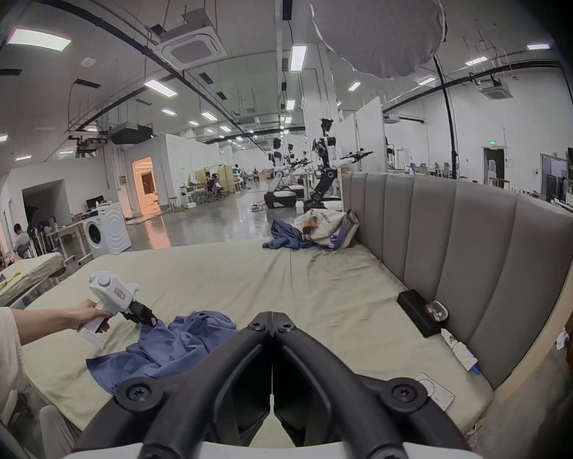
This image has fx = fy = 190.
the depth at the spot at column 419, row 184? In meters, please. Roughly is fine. 0.46 meters, roughly.
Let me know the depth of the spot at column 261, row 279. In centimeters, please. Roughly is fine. 71 centimeters from the camera.
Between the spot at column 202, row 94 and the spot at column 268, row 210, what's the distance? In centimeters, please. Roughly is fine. Straight line: 458 centimeters.
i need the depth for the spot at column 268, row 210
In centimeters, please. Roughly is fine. About 426 centimeters from the camera.
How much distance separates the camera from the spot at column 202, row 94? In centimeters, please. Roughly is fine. Roughly 482 centimeters from the viewpoint.
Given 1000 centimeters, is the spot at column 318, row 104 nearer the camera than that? yes
